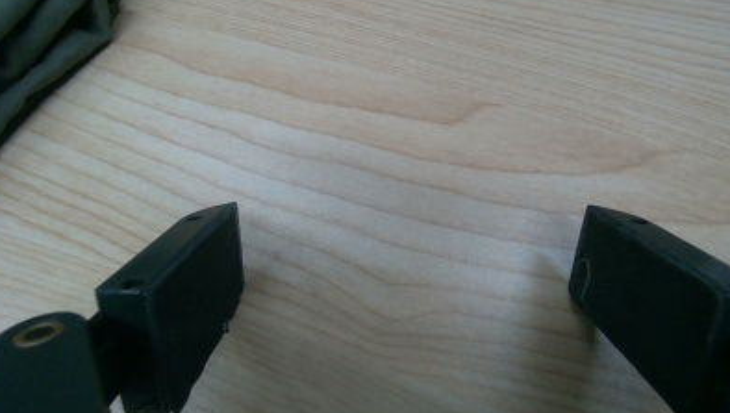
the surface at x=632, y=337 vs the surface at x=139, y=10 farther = surface at x=139, y=10
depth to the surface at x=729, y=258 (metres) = 0.105
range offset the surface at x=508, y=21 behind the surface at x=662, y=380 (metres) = 0.078
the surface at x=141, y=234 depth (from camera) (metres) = 0.110
